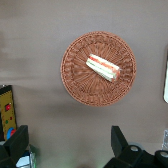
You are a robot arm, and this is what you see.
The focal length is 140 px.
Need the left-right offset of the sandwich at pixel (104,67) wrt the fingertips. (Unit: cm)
That's 10.0 cm right.
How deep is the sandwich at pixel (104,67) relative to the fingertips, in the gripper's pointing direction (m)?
0.380 m along the approach axis.
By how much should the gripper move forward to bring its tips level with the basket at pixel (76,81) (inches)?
About 17.4 in along the axis.
